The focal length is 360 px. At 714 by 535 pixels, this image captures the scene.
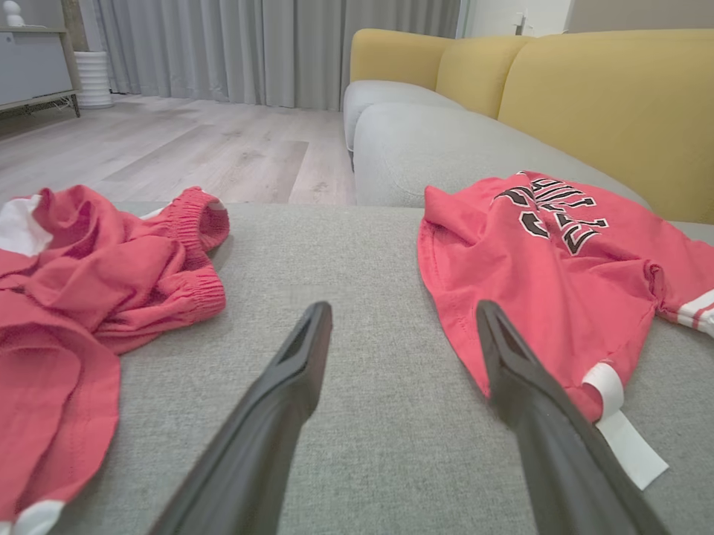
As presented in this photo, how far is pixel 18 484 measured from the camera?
5.36 inches

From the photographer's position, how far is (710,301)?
0.255 m

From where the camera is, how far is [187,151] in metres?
1.972

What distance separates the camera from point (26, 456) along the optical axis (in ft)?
0.488

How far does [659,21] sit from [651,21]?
0.035 metres

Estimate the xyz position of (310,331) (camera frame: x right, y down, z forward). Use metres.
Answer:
(-0.011, 0.016, 0.093)

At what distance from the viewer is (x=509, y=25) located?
215.1 centimetres

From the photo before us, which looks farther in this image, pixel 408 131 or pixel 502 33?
pixel 502 33

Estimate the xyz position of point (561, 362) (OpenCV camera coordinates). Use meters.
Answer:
(0.112, 0.052, 0.185)

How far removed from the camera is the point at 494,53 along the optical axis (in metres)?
1.624

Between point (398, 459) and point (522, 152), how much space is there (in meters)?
0.815

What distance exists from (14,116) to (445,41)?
281.6 cm

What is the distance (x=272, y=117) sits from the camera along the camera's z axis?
2.943 meters

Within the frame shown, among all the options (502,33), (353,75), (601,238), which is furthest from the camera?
(353,75)

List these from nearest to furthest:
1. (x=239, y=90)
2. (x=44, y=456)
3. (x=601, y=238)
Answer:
(x=44, y=456) < (x=601, y=238) < (x=239, y=90)

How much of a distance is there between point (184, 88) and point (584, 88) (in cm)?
341.2

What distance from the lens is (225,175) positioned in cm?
166.4

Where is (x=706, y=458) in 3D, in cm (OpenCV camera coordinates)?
(18.0, 9.9, 15.7)

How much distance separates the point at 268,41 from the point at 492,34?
188.7 centimetres

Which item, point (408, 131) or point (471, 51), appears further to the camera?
point (471, 51)

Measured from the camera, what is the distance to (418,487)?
151 millimetres

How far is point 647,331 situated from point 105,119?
10.027ft

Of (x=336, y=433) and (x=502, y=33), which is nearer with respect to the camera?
(x=336, y=433)
